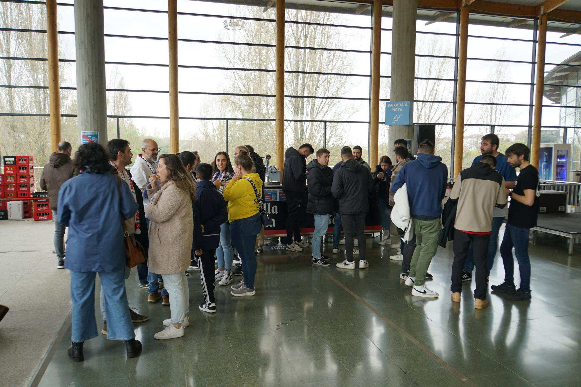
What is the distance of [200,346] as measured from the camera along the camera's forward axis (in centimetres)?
341

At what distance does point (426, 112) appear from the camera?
13867mm

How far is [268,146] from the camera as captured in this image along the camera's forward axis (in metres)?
12.6

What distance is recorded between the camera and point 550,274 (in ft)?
18.2

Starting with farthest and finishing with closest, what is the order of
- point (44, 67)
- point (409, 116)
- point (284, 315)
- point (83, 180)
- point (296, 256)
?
point (44, 67)
point (409, 116)
point (296, 256)
point (284, 315)
point (83, 180)

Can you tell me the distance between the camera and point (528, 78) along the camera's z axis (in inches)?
575

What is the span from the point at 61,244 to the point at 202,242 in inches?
113

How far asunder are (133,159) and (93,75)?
4.18 metres

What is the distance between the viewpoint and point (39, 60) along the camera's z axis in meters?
11.0

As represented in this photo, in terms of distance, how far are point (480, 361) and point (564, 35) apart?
16.2 metres

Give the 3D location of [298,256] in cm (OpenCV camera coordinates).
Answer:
(12, 98, 643)

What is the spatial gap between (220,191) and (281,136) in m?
7.32

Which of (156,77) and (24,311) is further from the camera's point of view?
(156,77)

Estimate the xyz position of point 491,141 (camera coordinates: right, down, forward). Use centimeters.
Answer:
(227, -59, 463)

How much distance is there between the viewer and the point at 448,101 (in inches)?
550

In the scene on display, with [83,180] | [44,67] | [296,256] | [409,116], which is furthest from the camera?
[44,67]

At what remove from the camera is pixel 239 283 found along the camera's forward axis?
188 inches

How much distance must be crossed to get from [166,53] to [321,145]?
529 cm

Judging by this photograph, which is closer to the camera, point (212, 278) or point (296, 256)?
point (212, 278)

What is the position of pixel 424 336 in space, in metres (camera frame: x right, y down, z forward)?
(1.18, 1.27, 3.64)

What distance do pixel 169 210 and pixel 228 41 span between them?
32.9ft

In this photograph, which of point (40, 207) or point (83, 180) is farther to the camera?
point (40, 207)

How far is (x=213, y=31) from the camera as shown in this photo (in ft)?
39.4
